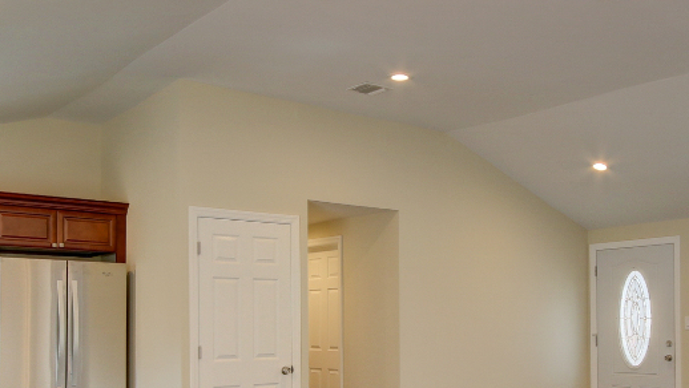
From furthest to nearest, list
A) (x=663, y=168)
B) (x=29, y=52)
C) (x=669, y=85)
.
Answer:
(x=663, y=168) > (x=669, y=85) > (x=29, y=52)

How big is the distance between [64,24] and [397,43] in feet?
5.85

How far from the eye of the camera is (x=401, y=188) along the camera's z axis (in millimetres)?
6911

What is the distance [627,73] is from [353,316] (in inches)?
119

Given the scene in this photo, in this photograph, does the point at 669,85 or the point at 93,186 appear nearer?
the point at 669,85

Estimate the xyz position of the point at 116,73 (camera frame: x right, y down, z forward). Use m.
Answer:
(-1.39, -0.72, 5.57)

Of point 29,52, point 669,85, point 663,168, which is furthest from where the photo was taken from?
point 663,168

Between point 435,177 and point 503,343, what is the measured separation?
1.59m

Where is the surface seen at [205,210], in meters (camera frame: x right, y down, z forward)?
(-0.90, 0.12, 5.81)

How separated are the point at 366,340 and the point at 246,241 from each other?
160cm

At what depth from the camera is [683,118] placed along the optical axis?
19.9 feet

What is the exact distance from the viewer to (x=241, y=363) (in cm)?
587

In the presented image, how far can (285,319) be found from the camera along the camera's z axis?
20.2ft

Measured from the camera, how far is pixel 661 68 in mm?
5389

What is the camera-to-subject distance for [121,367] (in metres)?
5.99

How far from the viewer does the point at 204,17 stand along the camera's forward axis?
15.1 feet

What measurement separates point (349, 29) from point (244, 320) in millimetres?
2213

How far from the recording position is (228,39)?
4951 millimetres

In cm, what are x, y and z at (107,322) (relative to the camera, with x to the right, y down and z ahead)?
(-160, 89, 596)

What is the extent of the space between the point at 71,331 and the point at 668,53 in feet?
13.6

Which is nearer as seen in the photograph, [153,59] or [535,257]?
[153,59]

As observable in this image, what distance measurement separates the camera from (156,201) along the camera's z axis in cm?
602
